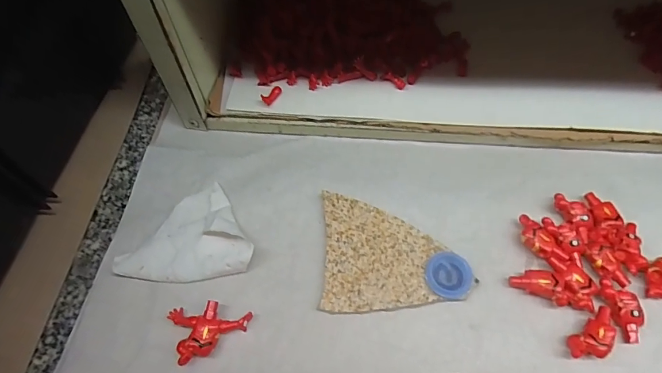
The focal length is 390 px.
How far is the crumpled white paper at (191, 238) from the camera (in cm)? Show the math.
Opposite edges: (112, 271), (231, 206)
Real size ≈ 9.3 cm
Size in the image = √((231 − 112)² + (271 − 206)²) = 136 px
Depth = focal length × real size / size in the image = 390 × 9.3 / 136 = 26.7 cm
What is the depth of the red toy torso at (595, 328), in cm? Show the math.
Opposite edges: (601, 305), (601, 358)
Real size ≈ 3.2 cm
Size in the image = 358 − 305 = 53 px
Depth = focal length × real size / size in the image = 390 × 3.2 / 53 = 23.5 cm
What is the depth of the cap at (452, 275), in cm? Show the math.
Opposite edges: (425, 275), (473, 275)
Real size ≈ 3.2 cm
Size in the image = 473 − 425 = 48 px
Depth = focal length × real size / size in the image = 390 × 3.2 / 48 = 26.0 cm
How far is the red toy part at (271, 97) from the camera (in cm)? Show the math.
Opposite edges: (262, 101), (282, 89)
Real size ≈ 1.9 cm
Size in the image = √((282 − 262)² + (101 − 89)²) = 23 px
Depth = focal length × real size / size in the image = 390 × 1.9 / 23 = 32.2 cm
